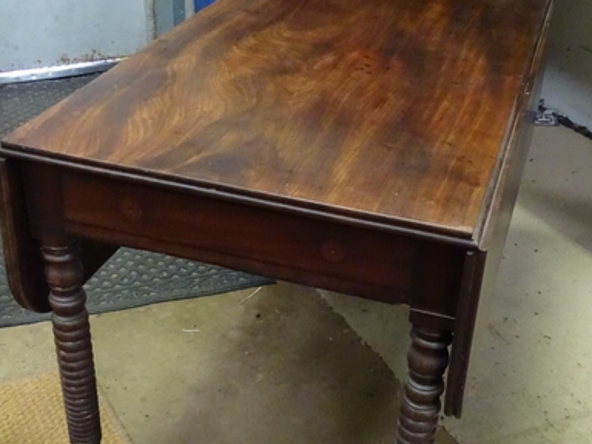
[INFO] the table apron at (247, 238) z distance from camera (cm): 150.2
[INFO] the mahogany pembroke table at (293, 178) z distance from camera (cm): 147.2
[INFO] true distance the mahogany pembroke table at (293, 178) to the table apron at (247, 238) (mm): 96
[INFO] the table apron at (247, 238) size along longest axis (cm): 53.8
